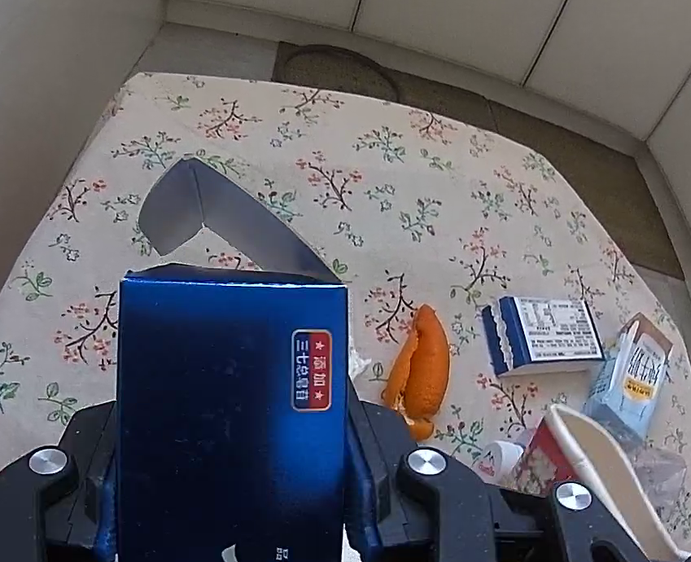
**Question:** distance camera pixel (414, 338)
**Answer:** Around 33.0cm

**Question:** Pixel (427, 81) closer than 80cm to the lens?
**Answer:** No

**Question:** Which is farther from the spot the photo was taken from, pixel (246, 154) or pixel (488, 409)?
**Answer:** Pixel (246, 154)

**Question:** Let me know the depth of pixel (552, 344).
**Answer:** Around 36.0cm

